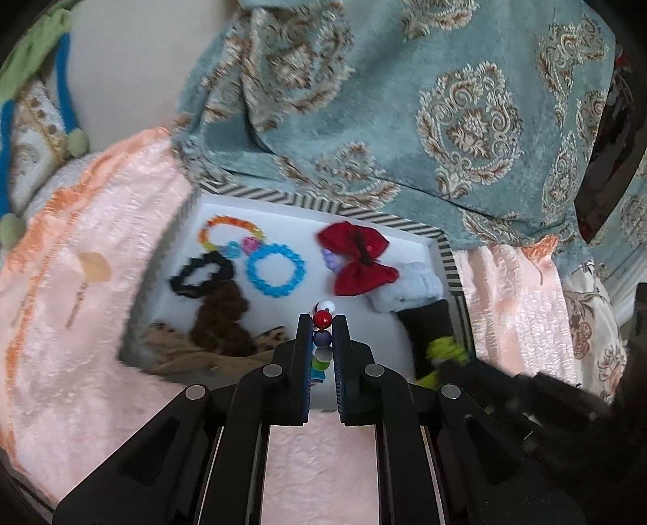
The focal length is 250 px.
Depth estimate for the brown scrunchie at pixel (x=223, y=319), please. 199 mm
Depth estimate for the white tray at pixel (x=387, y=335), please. 244 mm
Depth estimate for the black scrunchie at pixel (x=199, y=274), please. 234 mm
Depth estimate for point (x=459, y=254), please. 350 mm
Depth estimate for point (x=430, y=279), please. 254 mm
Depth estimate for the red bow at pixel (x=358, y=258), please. 261 mm
